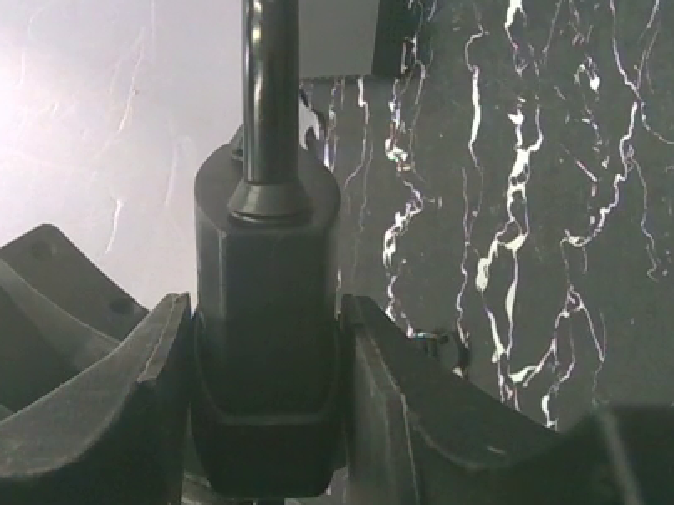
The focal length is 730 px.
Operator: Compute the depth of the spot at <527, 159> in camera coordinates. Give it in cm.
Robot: Estimated at 41.6 centimetres.
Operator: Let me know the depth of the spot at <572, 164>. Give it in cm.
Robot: It's roughly 38.6 centimetres from the lens.
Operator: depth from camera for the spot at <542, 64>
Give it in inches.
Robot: Close to 16.0 inches.
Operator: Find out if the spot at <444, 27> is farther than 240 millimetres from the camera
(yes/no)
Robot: Yes.
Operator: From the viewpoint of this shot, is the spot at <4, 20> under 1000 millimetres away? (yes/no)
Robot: Yes.
